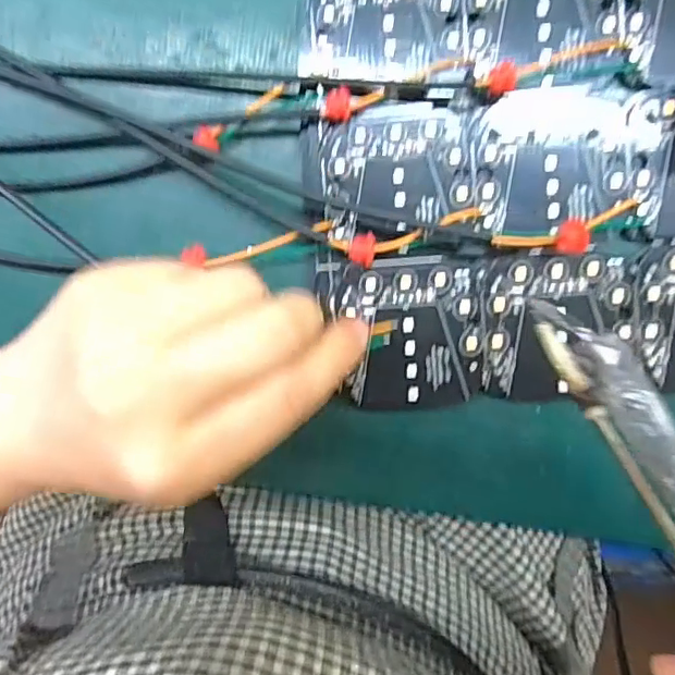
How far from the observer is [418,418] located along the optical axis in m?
0.237

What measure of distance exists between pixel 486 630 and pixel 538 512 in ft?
0.411

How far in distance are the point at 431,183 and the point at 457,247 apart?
25 mm

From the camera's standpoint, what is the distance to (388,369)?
0.230 meters

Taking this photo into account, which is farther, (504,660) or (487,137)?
(504,660)

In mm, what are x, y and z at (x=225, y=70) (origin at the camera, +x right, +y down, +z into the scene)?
(-42, -102, 225)

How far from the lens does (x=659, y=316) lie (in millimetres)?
226

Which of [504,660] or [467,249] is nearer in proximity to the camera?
[467,249]

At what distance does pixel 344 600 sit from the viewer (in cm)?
29.1

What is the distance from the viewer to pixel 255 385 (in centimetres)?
16.1

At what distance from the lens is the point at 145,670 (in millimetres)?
177

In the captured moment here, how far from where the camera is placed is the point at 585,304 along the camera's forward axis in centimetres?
22.6

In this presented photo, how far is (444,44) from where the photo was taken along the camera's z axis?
0.215 metres

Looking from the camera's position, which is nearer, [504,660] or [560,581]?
[504,660]

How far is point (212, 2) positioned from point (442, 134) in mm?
100

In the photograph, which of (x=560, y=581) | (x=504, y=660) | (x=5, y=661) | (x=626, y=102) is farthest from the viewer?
(x=560, y=581)

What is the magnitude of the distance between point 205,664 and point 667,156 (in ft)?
0.733

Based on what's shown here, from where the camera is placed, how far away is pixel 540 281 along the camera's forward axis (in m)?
0.225

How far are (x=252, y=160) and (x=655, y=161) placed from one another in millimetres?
146

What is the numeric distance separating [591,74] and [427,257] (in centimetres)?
8.6

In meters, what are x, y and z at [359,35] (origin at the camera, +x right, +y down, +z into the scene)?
(0.008, -0.109, 0.216)

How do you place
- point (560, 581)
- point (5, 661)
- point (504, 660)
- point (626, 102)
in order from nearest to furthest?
point (5, 661) → point (626, 102) → point (504, 660) → point (560, 581)

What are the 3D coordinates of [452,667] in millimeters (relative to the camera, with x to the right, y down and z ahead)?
(53, 152, 298)
